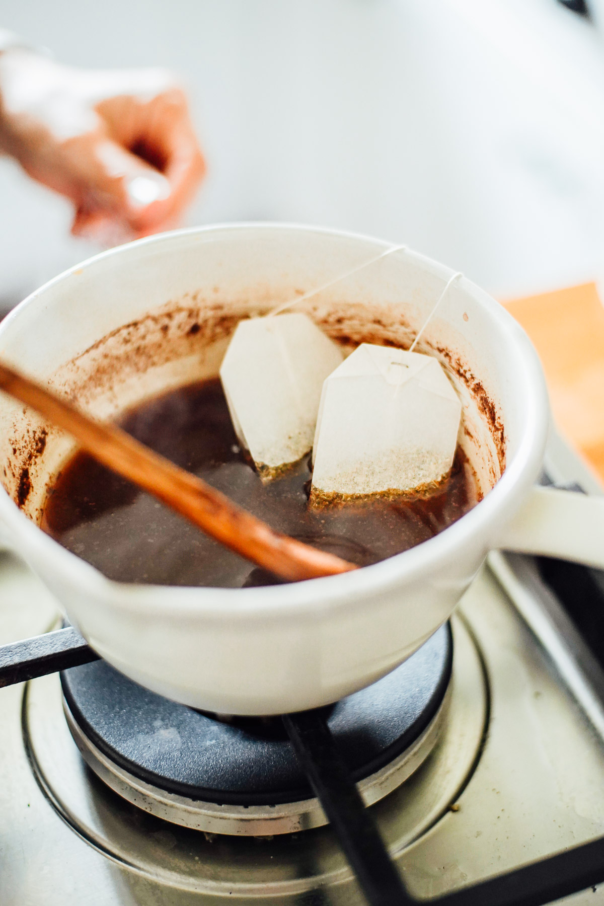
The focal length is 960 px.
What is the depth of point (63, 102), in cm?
39.5
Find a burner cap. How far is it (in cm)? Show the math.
Position in the image: (245, 742)
Opposite edges: (93, 742), (436, 712)
Apparent size = √((436 − 93)² + (742 − 712)²) = 344 px
Real size ≈ 8.9 cm
Depth = focal length × real size / apparent size = 960 × 8.9 / 344 = 24.8 cm
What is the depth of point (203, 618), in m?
0.185
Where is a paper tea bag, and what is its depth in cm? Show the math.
Position in the image: (276, 386)
Opposite edges: (267, 476), (285, 315)
Apparent size = √((285 − 267)² + (476 − 315)²) = 162 px
Real size ≈ 4.9 cm
Depth = focal length × real size / apparent size = 960 × 4.9 / 162 = 29.0 cm
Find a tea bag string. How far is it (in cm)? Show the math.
Position in the image: (335, 280)
Opposite edges: (266, 316), (405, 245)
Apparent size = √((405 − 266)² + (316 − 245)²) = 156 px
Real size ≈ 4.9 cm
Depth = focal length × real size / apparent size = 960 × 4.9 / 156 = 30.2 cm
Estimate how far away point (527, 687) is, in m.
0.273
